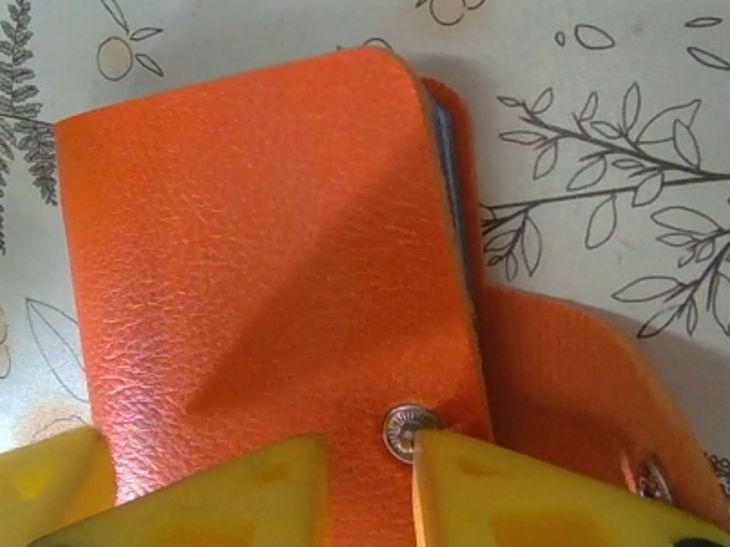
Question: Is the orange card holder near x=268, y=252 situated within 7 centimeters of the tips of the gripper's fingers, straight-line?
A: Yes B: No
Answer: A

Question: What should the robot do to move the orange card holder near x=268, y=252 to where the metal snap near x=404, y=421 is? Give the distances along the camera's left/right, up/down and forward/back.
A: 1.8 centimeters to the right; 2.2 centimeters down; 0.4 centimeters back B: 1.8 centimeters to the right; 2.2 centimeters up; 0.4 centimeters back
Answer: A

